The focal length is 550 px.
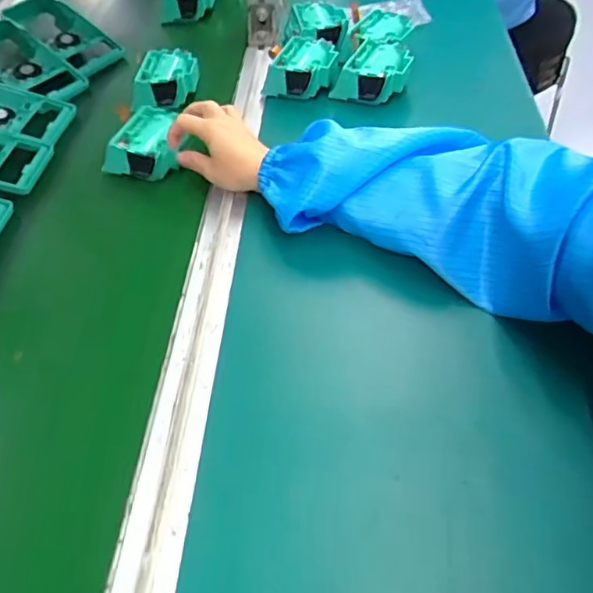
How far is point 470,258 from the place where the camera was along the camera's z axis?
1.383 feet

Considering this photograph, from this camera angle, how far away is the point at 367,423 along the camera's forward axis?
547 mm

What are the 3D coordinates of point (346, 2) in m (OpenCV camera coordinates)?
(0.076, -0.448, 0.845)

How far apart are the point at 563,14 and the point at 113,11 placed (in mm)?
916

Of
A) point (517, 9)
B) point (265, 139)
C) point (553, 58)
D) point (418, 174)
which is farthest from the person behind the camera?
point (553, 58)

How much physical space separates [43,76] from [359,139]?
1.552ft

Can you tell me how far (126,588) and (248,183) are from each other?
33.8 centimetres

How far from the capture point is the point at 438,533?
0.52 m

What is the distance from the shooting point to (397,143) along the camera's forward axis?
45.2 cm

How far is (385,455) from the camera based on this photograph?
1.771 ft

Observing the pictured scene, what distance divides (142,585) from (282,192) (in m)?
0.31

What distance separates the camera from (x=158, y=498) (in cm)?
34.8

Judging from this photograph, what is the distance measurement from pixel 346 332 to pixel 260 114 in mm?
280

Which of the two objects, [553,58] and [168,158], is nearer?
[168,158]

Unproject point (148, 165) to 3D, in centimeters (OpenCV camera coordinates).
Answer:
(-14.6, -13.0, 54.8)

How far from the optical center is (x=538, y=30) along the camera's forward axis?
1.11 meters

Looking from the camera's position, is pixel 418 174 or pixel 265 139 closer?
pixel 418 174

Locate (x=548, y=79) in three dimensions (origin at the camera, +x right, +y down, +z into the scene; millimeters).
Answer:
(538, -465, 1186)

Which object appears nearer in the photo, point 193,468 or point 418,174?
point 193,468

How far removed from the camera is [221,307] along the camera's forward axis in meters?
0.45

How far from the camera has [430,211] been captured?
422 millimetres

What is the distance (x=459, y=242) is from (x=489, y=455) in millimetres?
220

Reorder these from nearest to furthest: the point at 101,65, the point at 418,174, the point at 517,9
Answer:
the point at 418,174
the point at 101,65
the point at 517,9
